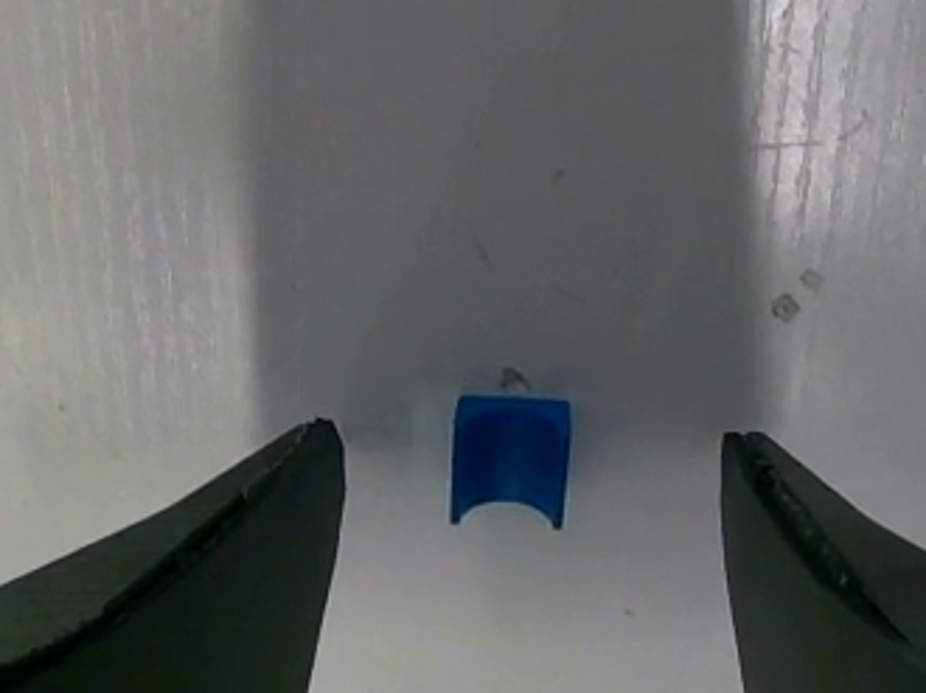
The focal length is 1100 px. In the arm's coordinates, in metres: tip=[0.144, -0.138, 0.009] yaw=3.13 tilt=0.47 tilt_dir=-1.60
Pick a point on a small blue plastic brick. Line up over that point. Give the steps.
Small blue plastic brick: at (509, 439)
Where the gripper would land: (529, 434)
Offset right in the image ≈ -0.002 m
Offset up in the image ≈ -0.001 m
Image right, in the arm's axes = (cos(yaw), sin(yaw)) = (cos(3.13), sin(3.13)) = (-1.000, 0.012)
Image up, in the arm's axes = (-sin(yaw), cos(yaw)) = (-0.012, -1.000)
Move = offset right * image right + offset up * image up = -0.002 * (-1.000, 0.012) + (-0.001) * (-0.012, -1.000) = (0.002, 0.001) m
Goal = tip + move = (0.144, -0.138) + (0.002, 0.001) = (0.146, -0.137) m
Length of the move = sqrt(0.002^2 + 0.001^2) = 0.002 m
Lined up before the move (within 0.02 m)? 0.002 < 0.02, so yes
